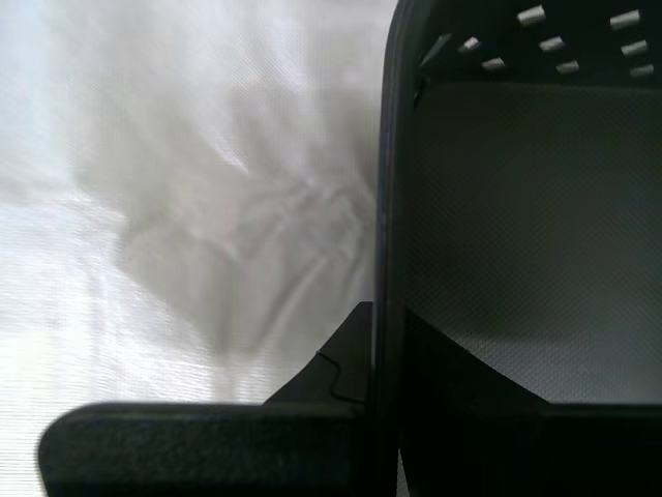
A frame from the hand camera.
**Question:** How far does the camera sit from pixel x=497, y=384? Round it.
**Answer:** 6cm.

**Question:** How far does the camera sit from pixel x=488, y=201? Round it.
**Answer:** 14cm.

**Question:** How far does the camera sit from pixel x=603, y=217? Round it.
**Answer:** 15cm.

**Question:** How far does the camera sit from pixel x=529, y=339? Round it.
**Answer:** 15cm.

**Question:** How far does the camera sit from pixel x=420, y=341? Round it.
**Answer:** 8cm.

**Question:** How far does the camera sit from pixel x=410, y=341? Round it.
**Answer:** 8cm.

